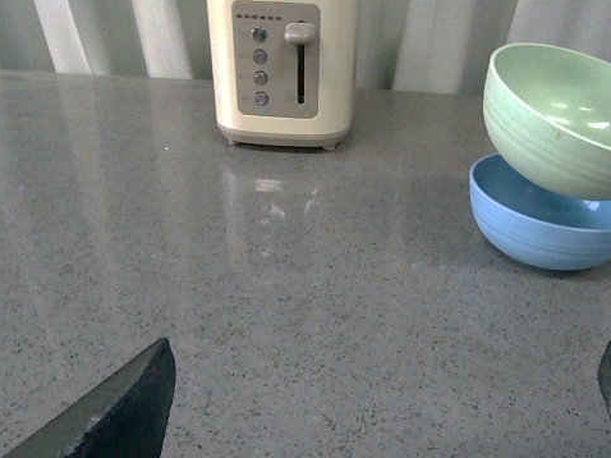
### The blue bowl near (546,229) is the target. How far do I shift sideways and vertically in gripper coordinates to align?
5.2 inches right, 3.5 inches down

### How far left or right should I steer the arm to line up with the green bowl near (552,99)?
6.6 inches right

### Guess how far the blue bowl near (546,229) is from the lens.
approx. 13.4 inches

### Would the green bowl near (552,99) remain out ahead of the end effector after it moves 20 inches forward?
nope

